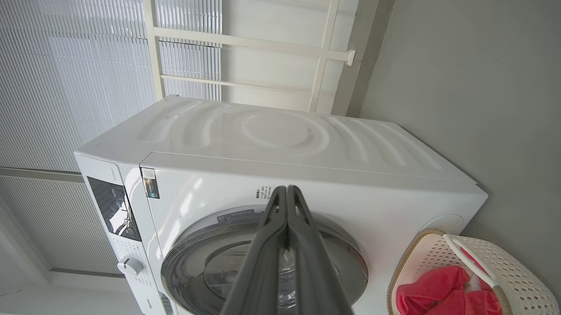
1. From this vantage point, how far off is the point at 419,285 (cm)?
43.1 centimetres.
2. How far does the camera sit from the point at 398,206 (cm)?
41.9 centimetres.
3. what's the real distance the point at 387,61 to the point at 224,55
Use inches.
31.2 inches.
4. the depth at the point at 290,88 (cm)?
120.7 centimetres.
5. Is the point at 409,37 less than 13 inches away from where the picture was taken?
No.
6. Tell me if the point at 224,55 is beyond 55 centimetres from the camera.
Yes.
